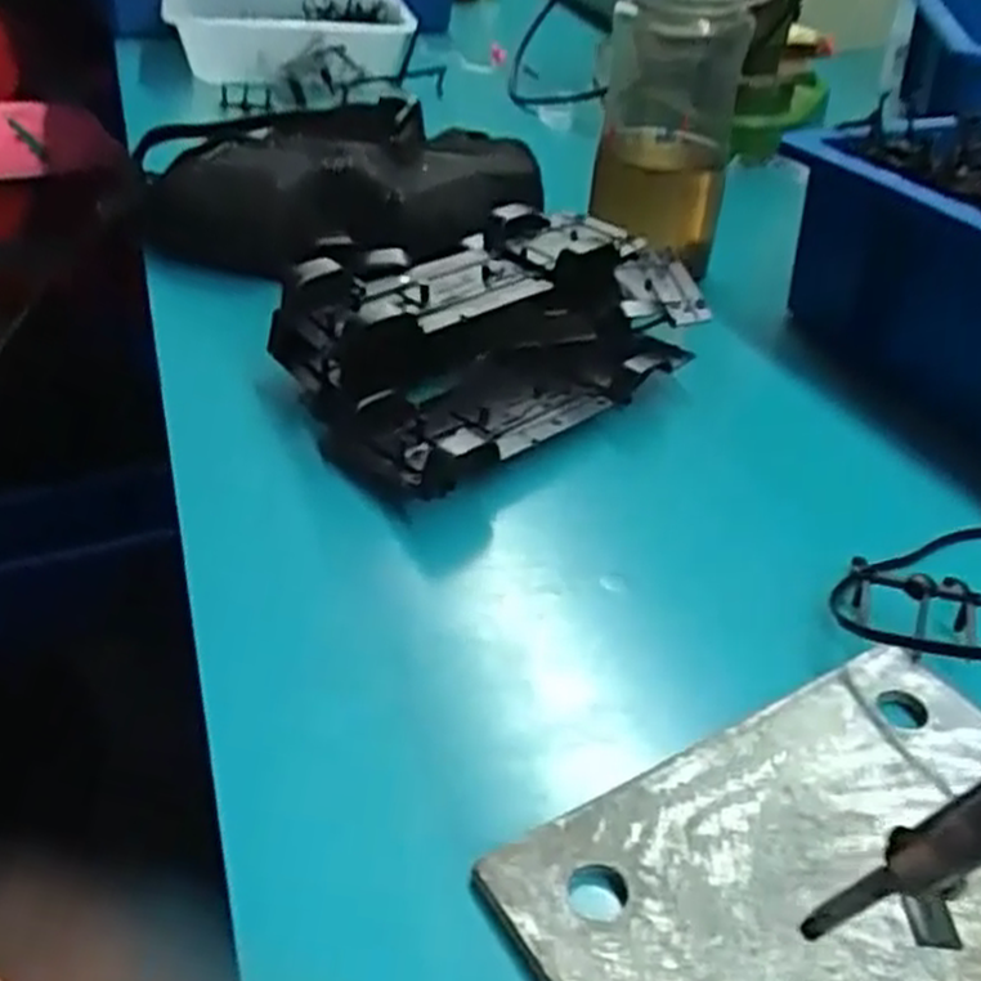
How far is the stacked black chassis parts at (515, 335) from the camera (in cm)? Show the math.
Edges: (322, 444), (683, 268)
Physical size: about 22.0 cm
Size in the image = sqrt((683 - 322)^2 + (444 - 268)^2) = 402 px
Focal length: about 970 px
Distance from the camera = focal length * physical size / size in the image = 970 * 22.0 / 402 = 53.1 cm
